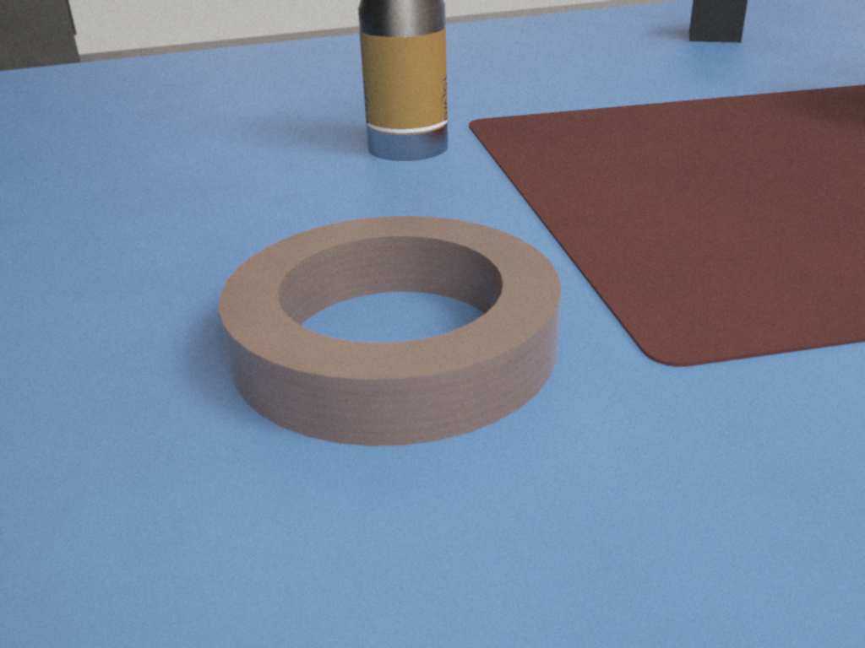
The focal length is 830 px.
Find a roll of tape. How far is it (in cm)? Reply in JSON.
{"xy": [399, 375], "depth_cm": 23.4}
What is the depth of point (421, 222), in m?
0.32
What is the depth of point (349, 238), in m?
0.31
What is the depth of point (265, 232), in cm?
37.9
